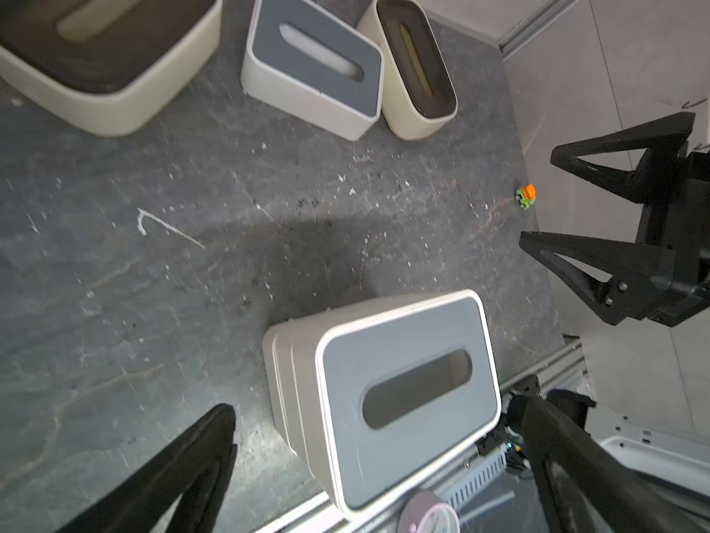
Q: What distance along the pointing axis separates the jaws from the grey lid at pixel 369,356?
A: Something like 0.108m.
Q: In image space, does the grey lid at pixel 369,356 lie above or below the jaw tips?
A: In the image, the grey lid at pixel 369,356 is above the jaw tips.
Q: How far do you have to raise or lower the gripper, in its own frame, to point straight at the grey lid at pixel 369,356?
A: It's 0.080m down in the gripper's frame.
